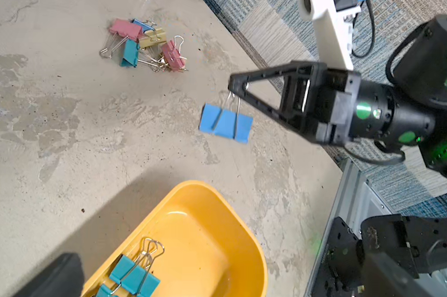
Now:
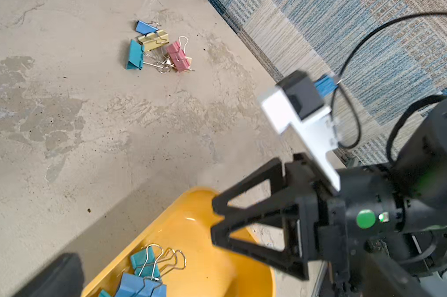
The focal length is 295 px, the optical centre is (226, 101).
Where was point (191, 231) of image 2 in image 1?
[183, 225]
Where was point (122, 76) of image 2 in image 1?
[117, 75]
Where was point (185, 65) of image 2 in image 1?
[180, 64]
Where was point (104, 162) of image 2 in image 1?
[98, 161]
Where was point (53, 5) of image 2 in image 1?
[47, 2]
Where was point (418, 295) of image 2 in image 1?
on the gripper
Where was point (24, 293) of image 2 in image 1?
on the gripper
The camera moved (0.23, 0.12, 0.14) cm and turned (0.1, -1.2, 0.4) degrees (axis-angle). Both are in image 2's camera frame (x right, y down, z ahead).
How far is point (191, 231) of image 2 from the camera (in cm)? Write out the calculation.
Match in image 1: (183, 225)
Lens distortion: small, but non-square pixels can throw off triangulation
Estimated depth ≈ 40.3 cm
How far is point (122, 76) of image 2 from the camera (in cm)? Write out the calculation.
Match in image 1: (117, 75)
Lens distortion: small
With the camera's turn undone = (117, 75) rotated by (-0.1, 1.2, -0.4) degrees = (124, 76)
Disparity in x = 124 - 122 = 2 px, too small to triangulate
Estimated depth ≈ 47.6 cm
